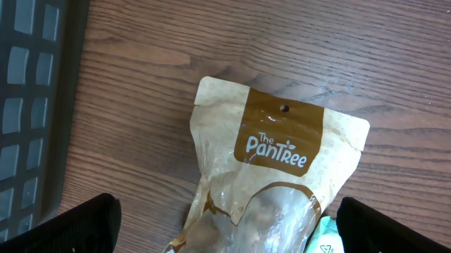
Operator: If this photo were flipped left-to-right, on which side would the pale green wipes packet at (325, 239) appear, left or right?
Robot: left
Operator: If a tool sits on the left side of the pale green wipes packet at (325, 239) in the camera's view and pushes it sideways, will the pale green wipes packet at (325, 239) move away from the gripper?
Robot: yes
